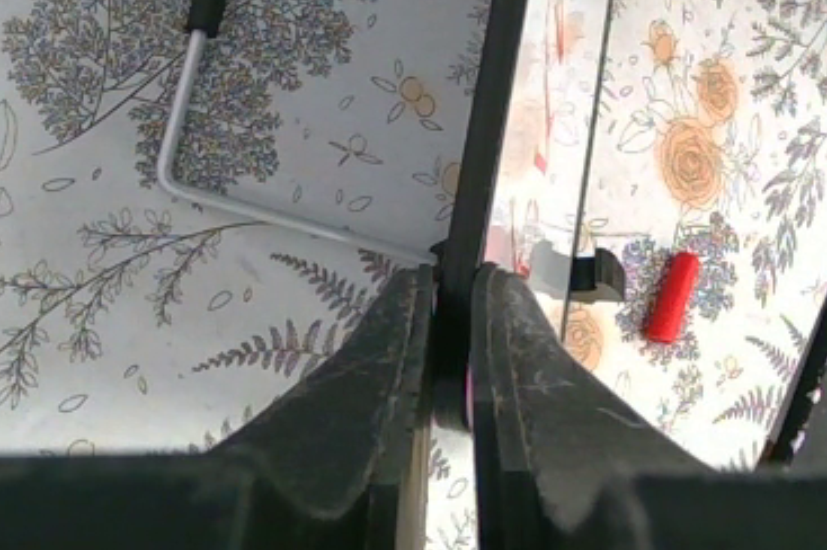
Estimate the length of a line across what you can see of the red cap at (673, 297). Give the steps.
Actual size: about 4.1 cm
Opposite edges: (657, 342), (689, 253)
Size in the image = sqrt((689 - 657)^2 + (342 - 253)^2) = 95 px
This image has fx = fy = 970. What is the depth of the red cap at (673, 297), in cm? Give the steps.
Depth = focal length * actual size / size in the image = 970 * 4.1 / 95 = 41.9 cm
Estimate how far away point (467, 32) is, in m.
0.37
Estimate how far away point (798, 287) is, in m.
0.47
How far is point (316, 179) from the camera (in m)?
0.33
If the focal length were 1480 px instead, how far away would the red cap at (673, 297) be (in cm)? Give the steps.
Depth = focal length * actual size / size in the image = 1480 * 4.1 / 95 = 63.9 cm
